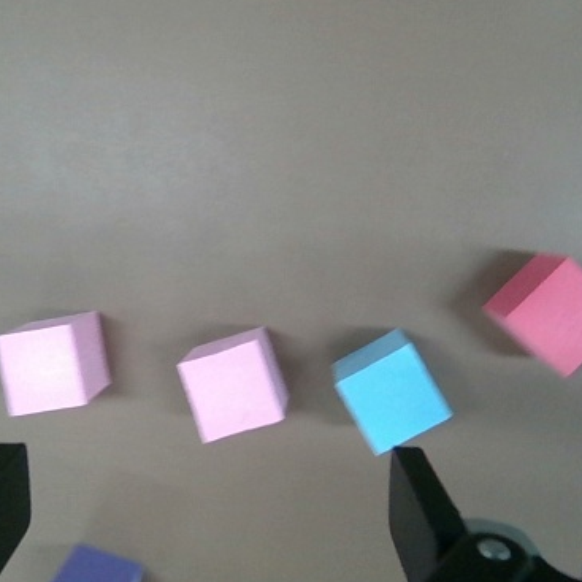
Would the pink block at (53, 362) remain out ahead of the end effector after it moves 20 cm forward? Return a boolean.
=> True
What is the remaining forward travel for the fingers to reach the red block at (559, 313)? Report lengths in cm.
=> 25.6 cm.
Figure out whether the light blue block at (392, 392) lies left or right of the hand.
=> Right.
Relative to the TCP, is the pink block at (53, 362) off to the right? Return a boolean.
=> False
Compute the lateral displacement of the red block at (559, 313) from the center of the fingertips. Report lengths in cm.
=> 22.3 cm right.
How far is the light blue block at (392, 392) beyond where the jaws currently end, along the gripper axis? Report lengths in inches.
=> 10.4 in.
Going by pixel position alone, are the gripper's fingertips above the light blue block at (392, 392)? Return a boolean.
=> False.
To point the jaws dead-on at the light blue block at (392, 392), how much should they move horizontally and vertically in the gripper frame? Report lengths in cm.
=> 11.2 cm right, then 6.2 cm down.
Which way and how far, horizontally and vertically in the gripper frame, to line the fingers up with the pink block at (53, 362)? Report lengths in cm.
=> 13.6 cm left, then 4.8 cm down.
